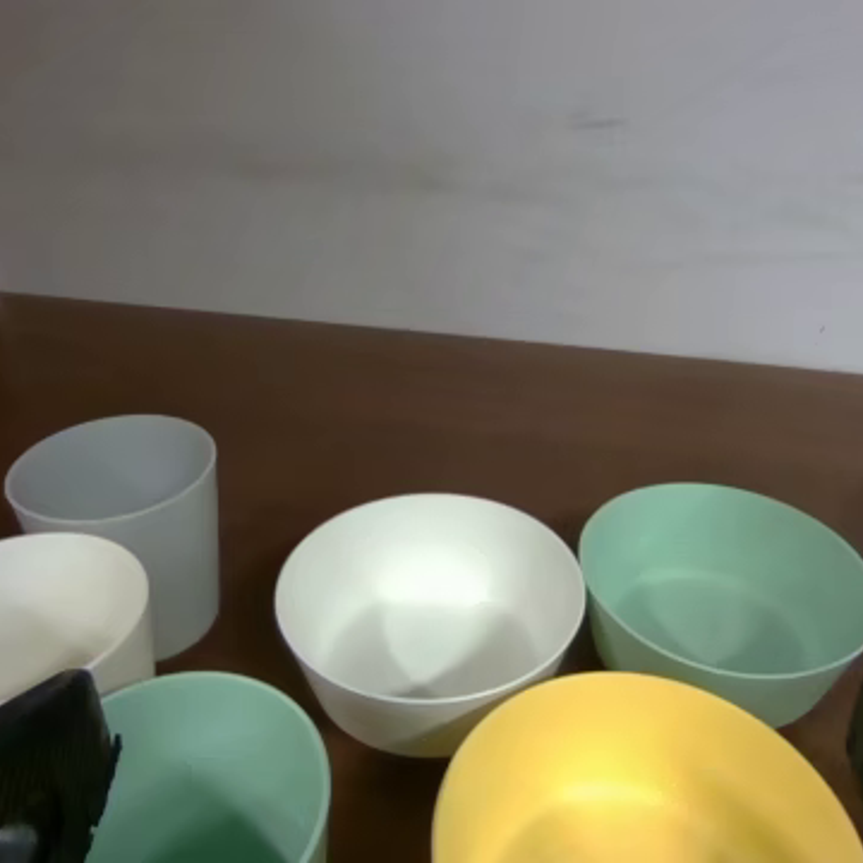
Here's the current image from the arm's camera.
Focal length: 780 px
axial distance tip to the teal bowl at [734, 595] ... 22 cm
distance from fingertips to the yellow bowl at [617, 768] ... 19 cm
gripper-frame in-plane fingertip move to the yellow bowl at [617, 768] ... 4 cm to the right and 15 cm down
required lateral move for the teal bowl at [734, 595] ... right
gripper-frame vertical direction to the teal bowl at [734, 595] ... down
